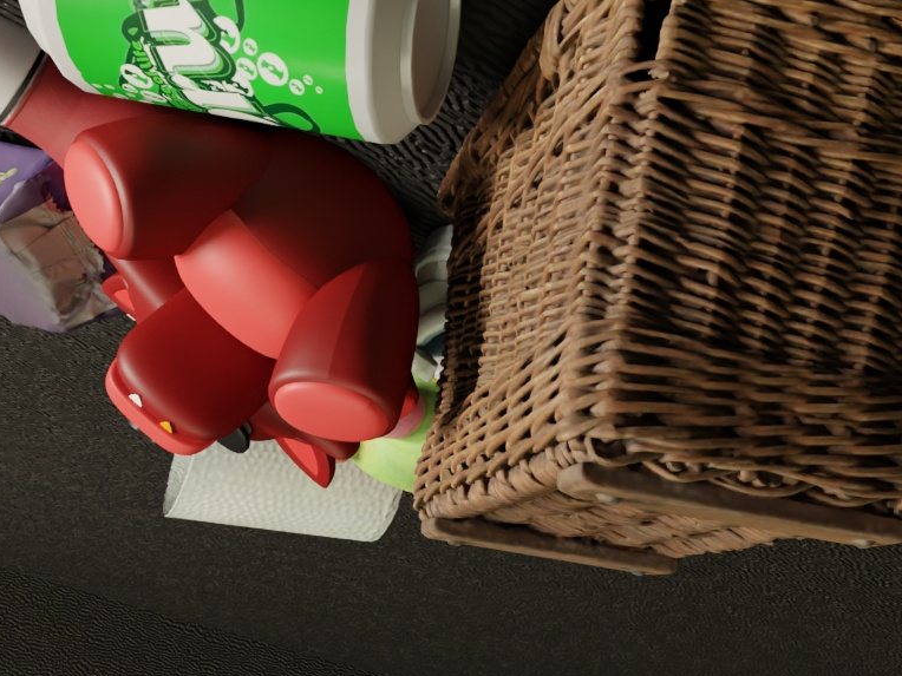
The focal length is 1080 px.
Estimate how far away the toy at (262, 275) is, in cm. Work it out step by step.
Edge pixels: (188, 113), (188, 454)
Physical size ≈ 15.0 cm
Size in pixels = 454 − 113 = 341 px
Depth = focal length × physical size / size in pixels = 1080 × 15.0 / 341 = 47.5 cm
